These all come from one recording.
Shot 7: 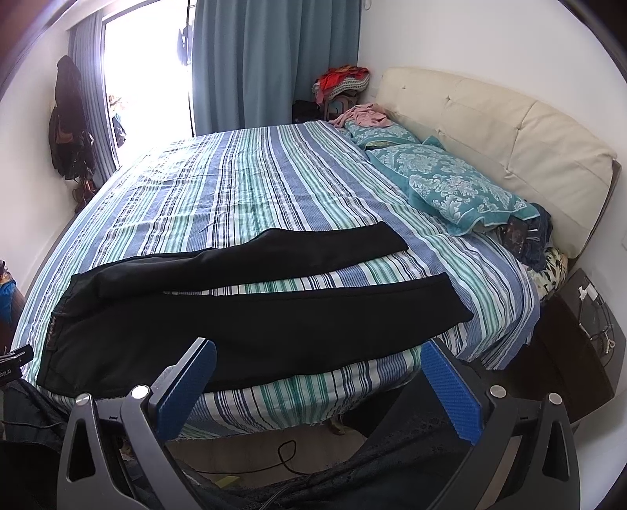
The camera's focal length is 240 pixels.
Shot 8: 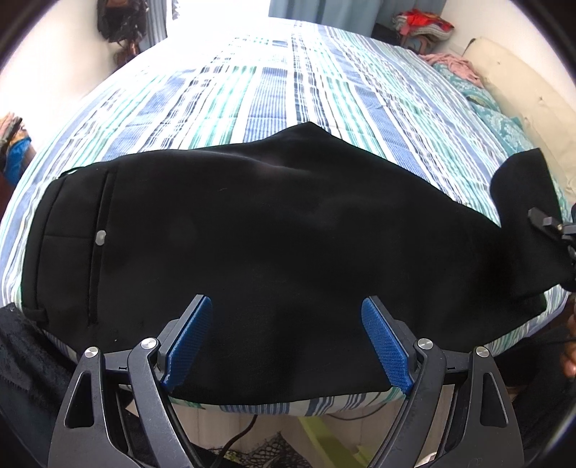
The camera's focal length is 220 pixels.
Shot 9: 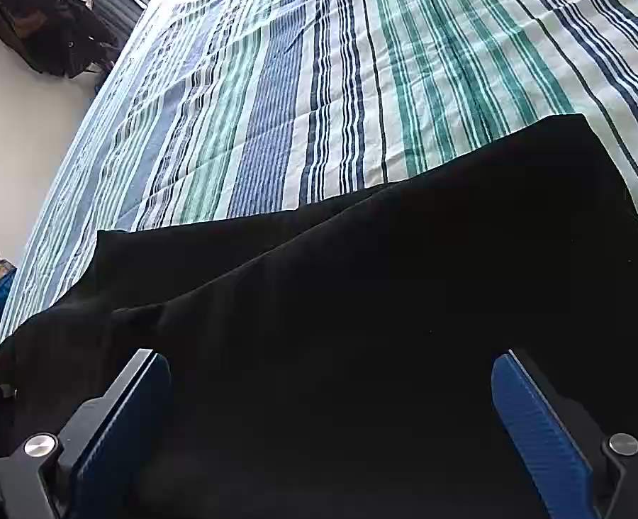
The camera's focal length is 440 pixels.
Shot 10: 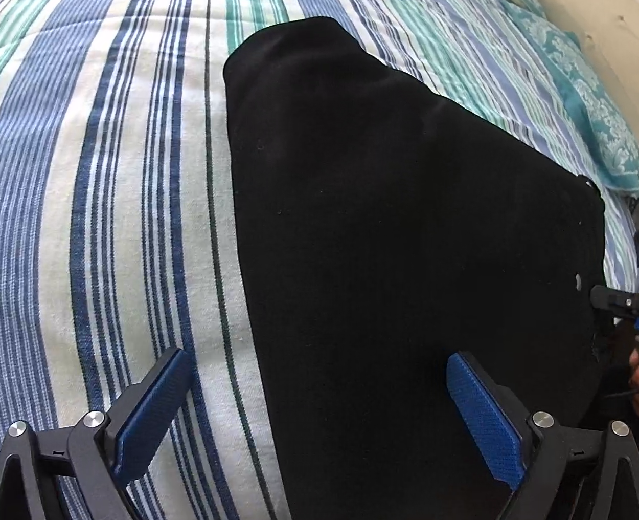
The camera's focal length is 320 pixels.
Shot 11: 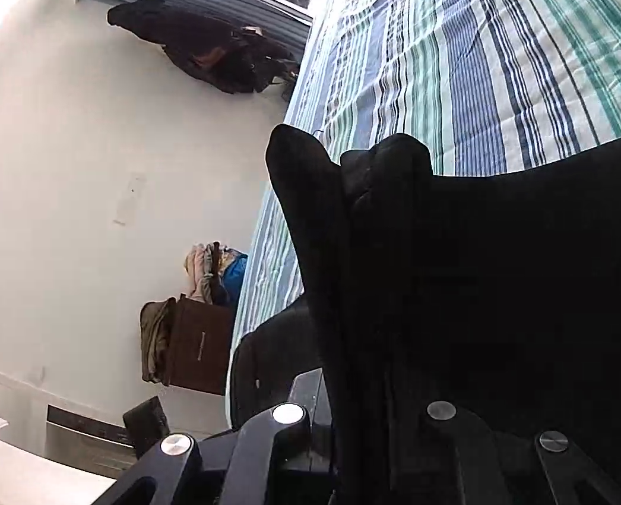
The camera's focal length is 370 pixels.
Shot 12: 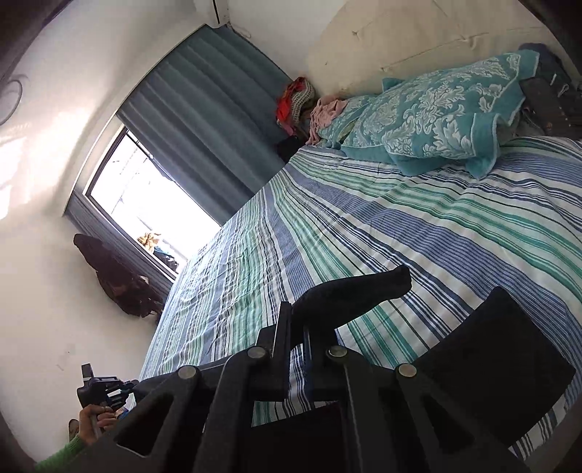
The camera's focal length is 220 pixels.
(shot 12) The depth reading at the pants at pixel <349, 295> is 11.8 centimetres.
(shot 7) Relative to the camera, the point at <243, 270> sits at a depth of 46.4 centimetres.
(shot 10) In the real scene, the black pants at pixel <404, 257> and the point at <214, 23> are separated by 19.4 centimetres, point to point.
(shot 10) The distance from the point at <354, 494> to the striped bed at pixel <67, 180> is 17.0 centimetres.
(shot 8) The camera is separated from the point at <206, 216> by 16.2 centimetres.
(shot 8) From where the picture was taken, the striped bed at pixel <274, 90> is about 32.8 centimetres away.
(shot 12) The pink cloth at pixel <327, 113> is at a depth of 105.2 centimetres.
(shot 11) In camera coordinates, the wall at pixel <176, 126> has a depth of 225.0 centimetres.
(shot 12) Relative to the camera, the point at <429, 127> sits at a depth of 29.4 centimetres.
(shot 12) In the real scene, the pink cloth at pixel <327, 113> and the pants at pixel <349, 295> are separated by 122.3 centimetres, point to point.
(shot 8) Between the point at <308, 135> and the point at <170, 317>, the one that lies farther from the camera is the point at <308, 135>.
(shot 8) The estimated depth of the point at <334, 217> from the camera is 18.7 centimetres.
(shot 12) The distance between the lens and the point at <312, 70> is 111.8 centimetres.
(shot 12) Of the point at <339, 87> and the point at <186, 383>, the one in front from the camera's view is the point at <186, 383>.
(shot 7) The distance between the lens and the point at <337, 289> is 45.0 centimetres.
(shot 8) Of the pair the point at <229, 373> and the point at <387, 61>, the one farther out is the point at <387, 61>.
